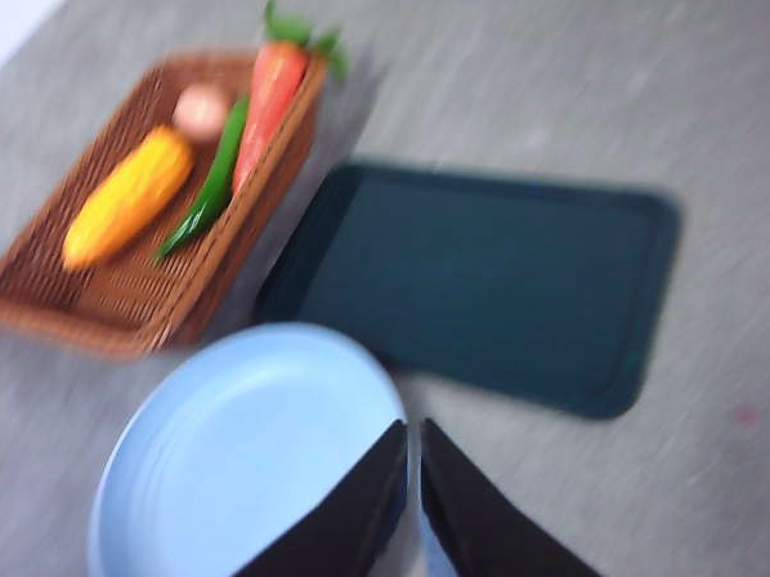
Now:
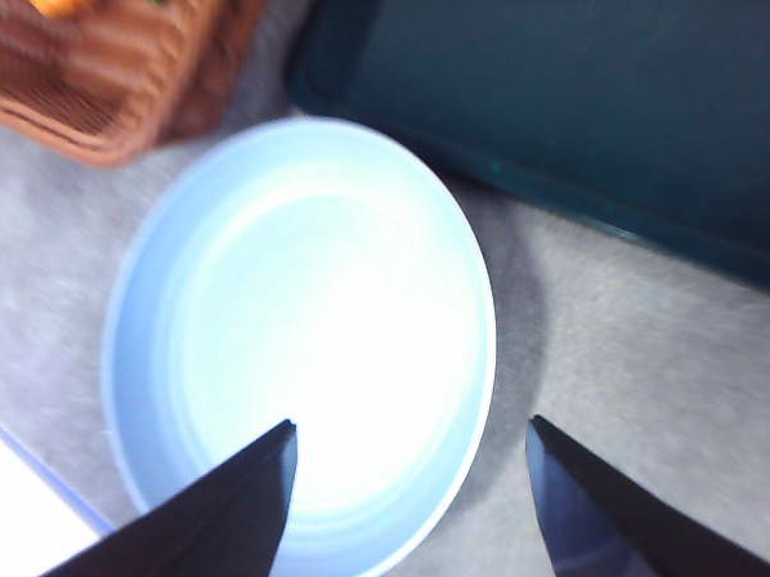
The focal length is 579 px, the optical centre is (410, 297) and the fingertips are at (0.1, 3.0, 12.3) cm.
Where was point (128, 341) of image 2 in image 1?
[119, 491]
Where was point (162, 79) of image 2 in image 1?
[170, 304]
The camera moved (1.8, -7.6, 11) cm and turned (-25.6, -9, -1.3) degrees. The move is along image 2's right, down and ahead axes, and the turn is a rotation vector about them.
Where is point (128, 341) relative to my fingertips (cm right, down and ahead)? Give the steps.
In image 1: (119, 491)
Lens distortion: small
With the camera's turn undone = (119, 491) rotated by (25.6, 9, 1.3) degrees = (234, 216)
Shift in y = 216 - 341 = -125 px
Pixels from centre = 216 - 297 = -81 px
Depth = (focal length * move down - pixels from centre * move ahead) / shift = (579 * (-7.6) - (-81) * 11) / (-125) = (-4400.4 - (-891)) / (-125) = -3509.4 / (-125) = 28.1 cm
Right of the camera = (x - centre x) * depth / focal length = (128 - 410) * 28.1 / 579 = -13.7 cm
Down from the camera = (y - centre y) * depth / focal length = (341 - 297) * 28.1 / 579 = 2.1 cm
Offset = (right, down, depth) - fingertips = (-13.7, 2.1, 28.1) - (0.1, 3.0, 12.3) = (-13.8, -0.9, 15.8) cm
Between the fingers? no
